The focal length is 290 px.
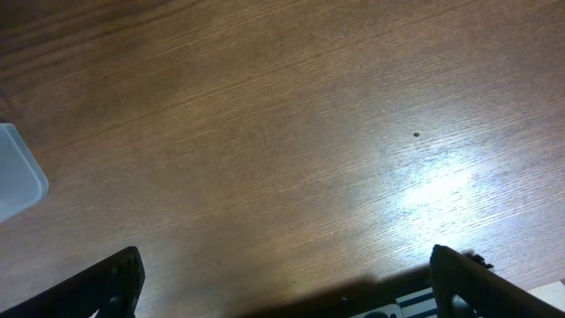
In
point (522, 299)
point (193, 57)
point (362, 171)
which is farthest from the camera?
point (362, 171)

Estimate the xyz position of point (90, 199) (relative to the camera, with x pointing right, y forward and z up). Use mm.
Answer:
(-183, 274, -40)

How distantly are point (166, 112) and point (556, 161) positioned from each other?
0.376 metres

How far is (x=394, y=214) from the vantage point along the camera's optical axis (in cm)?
28.4

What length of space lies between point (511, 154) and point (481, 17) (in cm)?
13.2

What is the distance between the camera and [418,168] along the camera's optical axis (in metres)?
0.276

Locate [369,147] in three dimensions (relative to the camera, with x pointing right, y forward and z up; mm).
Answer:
(84, 270, 10)

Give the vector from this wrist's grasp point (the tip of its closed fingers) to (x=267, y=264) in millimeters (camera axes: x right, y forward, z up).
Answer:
(-12, 197, -74)

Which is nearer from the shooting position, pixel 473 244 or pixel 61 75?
pixel 61 75

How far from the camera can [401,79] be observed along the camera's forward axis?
259 mm

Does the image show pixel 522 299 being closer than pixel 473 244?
Yes

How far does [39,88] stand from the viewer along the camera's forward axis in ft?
0.829

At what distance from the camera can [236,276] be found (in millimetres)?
294

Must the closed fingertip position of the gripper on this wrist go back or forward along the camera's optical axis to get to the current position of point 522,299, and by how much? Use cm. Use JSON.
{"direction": "back", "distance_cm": 3.3}

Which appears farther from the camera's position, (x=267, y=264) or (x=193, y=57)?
(x=267, y=264)

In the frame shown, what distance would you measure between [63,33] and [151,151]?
12.3 centimetres

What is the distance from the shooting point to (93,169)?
0.880 feet

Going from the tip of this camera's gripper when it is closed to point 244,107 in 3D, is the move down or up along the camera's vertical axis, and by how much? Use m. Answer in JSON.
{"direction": "up", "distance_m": 0.081}

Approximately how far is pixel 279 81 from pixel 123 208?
193mm

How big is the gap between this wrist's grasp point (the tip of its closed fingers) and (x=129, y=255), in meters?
0.047

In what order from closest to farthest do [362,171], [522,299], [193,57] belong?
[522,299] → [193,57] → [362,171]

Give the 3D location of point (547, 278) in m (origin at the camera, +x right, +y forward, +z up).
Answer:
(0.285, 0.303, -0.128)

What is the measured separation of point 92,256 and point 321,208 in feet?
0.773

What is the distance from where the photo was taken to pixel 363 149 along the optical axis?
27.1 cm

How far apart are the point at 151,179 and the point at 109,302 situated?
0.675ft

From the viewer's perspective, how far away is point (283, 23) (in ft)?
0.810

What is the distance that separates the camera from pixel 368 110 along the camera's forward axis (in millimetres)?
264
